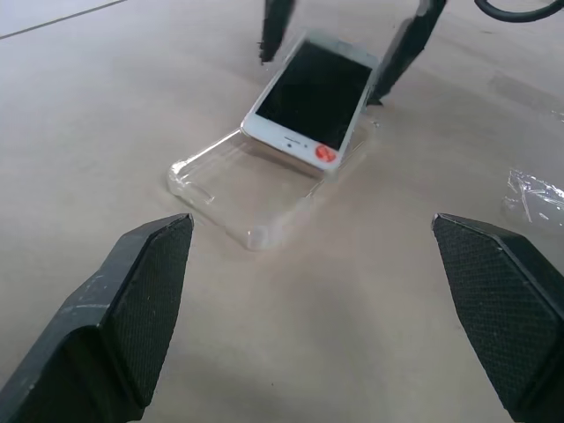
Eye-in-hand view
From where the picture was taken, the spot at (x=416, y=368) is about 117 mm away.
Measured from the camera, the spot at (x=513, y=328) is 66 mm away.
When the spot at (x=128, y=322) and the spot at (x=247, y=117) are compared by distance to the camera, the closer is the spot at (x=128, y=322).
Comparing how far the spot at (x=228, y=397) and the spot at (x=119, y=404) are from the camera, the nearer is the spot at (x=119, y=404).
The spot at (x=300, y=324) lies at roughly 123 mm from the camera.
